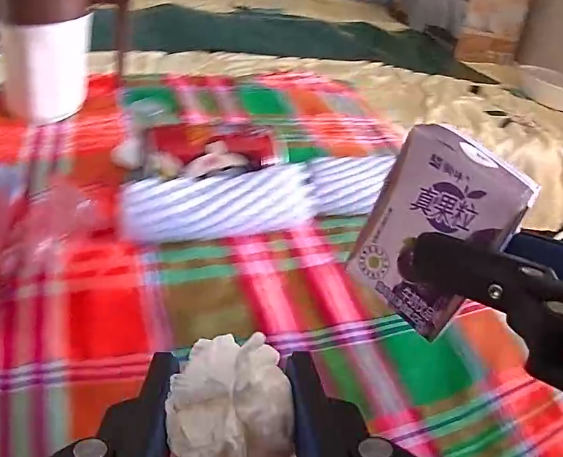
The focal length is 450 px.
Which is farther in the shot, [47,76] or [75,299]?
[47,76]

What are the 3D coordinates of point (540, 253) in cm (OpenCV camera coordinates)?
(10.8, 0.9, 16.3)

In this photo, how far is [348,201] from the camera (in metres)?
0.296

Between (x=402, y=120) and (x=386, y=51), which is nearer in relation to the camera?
(x=402, y=120)

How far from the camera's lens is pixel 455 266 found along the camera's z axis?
14.3 centimetres

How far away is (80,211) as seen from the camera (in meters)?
0.226

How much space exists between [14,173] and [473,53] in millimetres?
1411

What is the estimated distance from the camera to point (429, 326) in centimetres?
16.9

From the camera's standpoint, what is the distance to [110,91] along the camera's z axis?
405mm

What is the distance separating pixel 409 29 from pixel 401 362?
1.444 m

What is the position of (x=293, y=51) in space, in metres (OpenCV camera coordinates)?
(0.032, -0.378, 0.907)

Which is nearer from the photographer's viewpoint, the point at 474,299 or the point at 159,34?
the point at 474,299

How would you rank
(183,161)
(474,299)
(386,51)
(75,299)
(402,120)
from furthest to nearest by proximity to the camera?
(386,51) > (402,120) > (183,161) > (75,299) > (474,299)

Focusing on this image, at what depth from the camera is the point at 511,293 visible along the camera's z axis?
0.122 metres

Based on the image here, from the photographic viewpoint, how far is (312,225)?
294 millimetres

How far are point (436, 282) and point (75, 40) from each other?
0.329m

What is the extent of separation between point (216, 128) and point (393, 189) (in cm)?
14.3

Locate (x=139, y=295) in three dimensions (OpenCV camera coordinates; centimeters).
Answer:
(-7.3, 3.4, 22.0)

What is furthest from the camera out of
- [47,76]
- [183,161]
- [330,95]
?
[330,95]

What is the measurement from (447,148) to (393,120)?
56.6cm

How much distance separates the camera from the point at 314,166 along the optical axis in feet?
0.982

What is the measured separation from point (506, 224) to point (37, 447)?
19.7 cm

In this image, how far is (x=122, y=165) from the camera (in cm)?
30.9
